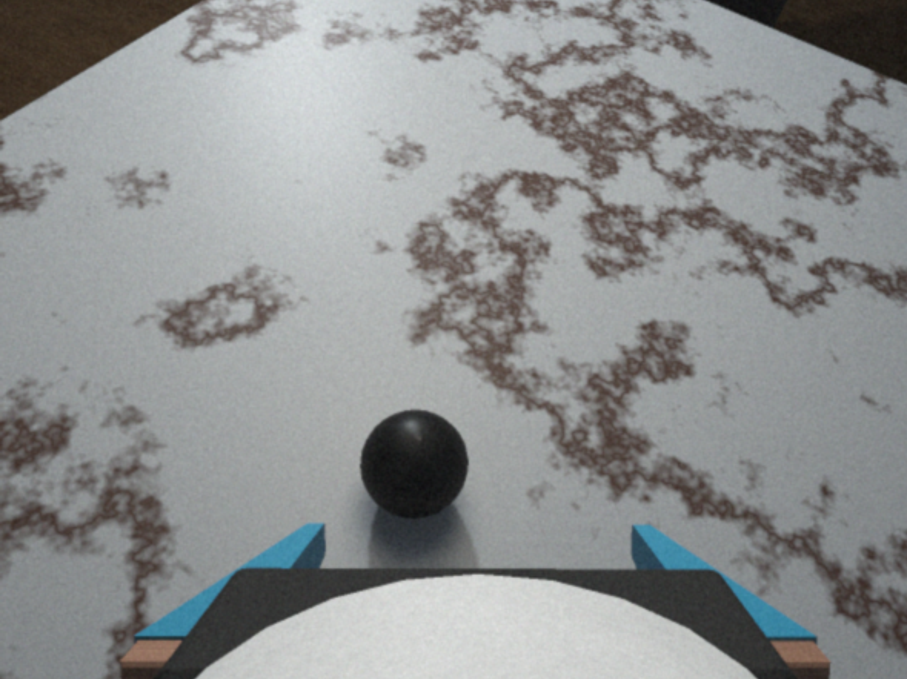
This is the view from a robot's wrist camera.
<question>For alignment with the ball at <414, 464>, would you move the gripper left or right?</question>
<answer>Left.</answer>
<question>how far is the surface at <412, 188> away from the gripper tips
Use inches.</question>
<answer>17.3 in.</answer>
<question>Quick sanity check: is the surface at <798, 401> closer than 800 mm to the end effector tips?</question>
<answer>Yes.</answer>
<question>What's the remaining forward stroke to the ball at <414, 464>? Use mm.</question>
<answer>215 mm.</answer>
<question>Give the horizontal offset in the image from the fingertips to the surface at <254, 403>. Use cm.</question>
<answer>Left by 13.0 cm.</answer>
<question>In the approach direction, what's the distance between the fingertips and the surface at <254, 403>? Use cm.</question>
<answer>28.6 cm.</answer>
